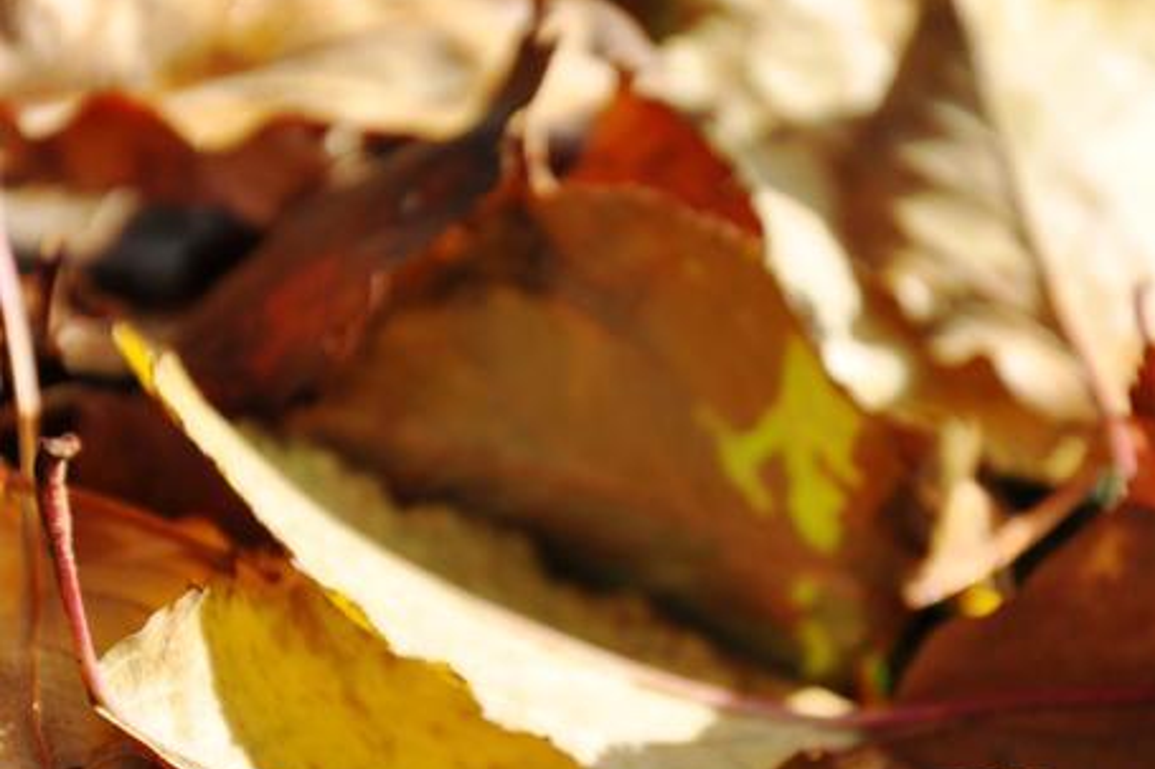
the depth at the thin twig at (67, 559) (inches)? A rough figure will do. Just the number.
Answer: 15
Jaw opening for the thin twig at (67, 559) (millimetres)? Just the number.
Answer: 2
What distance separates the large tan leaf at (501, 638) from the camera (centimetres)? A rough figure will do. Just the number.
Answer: 44
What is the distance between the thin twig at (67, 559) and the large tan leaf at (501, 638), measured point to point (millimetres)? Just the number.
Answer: 75
